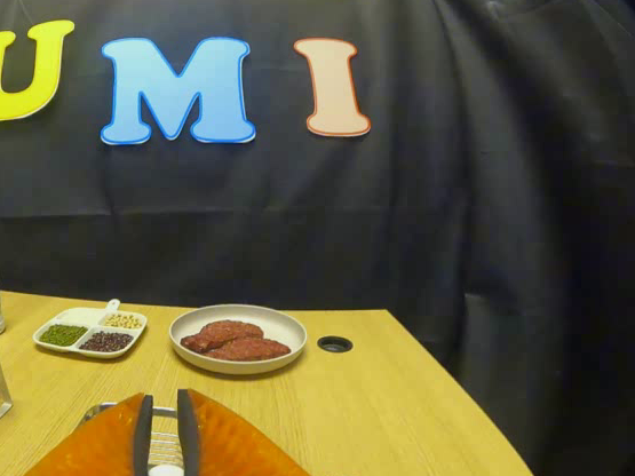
Q1. Who is nearer to the camera, the wooden table near 399,439 or the spot at 275,104? Reply in plain English.
A1. The wooden table near 399,439, it seems.

Q2. depth of the spot at 318,306
Round it. Reply in plain English.
A2. 0.90 metres or so.

Q3. From where this photo was taken, how far away is the spot at 58,36? Round it. Reply in plain English.
A3. Somewhere near 0.61 metres.

Q4. How far off is the spot at 285,446 from whoever took this picture? Round it. Reply in plain English.
A4. The camera is 0.30 metres from the spot at 285,446.

Q5. What's the camera depth reading for the spot at 150,45? Round it. Reply in plain English.
A5. 0.70 metres or so.

